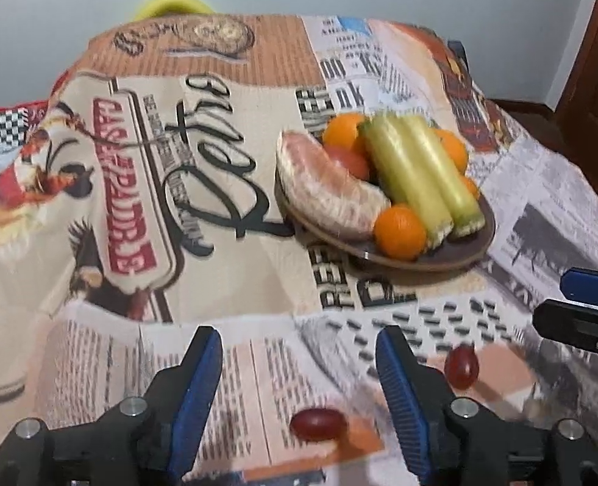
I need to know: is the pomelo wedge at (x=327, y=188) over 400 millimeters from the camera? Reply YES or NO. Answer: NO
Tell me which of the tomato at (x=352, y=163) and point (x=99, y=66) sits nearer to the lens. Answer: Closer: the tomato at (x=352, y=163)
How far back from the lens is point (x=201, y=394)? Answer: Roughly 91 millimeters.
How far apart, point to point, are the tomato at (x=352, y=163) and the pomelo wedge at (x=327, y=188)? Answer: I'd say 39 millimeters.
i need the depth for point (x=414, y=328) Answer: The camera is 236 millimeters from point (x=414, y=328).
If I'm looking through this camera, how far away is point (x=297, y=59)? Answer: About 503 millimeters.
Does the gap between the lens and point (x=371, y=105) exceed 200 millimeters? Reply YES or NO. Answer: YES
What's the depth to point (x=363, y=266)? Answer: The depth is 270 millimeters.
